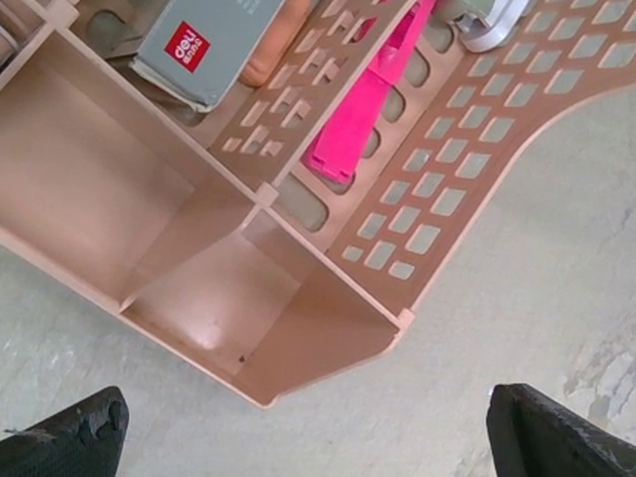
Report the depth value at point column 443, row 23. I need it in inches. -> 13.5
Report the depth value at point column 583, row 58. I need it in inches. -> 10.9
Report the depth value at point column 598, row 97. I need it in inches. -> 10.1
